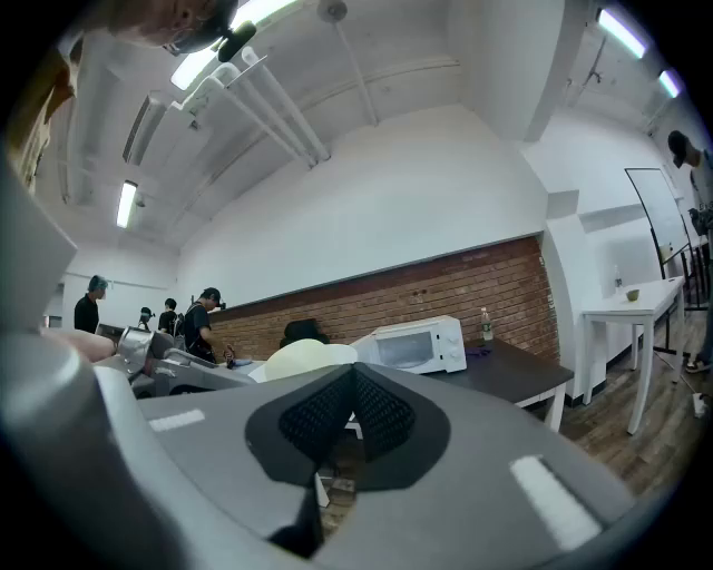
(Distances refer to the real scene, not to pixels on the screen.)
<question>Distance of pixel (267, 229) relative to pixel (362, 304)? Round it.</question>
<answer>Close to 1.3 m.</answer>
<question>Which sits closer to the camera, pixel (470, 312) or pixel (262, 167), in this frame?</question>
<answer>Pixel (470, 312) is nearer.</answer>
<question>Find the depth of pixel (379, 287). Round it.</question>
<answer>That's 1.4 m.</answer>
<question>Would you say pixel (358, 334) is behind pixel (267, 229), depth-wise, from the camera's view?</question>
<answer>nope</answer>
<question>Work out how far pixel (362, 304) is from the camera's viewpoint. Round it.</question>
<answer>1.4 m or so.</answer>
<question>How far into the scene is pixel (353, 423), counting from the camera? Round it.</question>
<answer>Close to 0.5 m.</answer>
<question>How far is pixel (358, 334) away from pixel (470, 312)? Round it.</question>
<answer>My estimate is 0.9 m.</answer>
<question>What is the Euclidean distance between pixel (262, 167) and pixel (379, 287)? Round it.</question>
<answer>approx 2.2 m</answer>
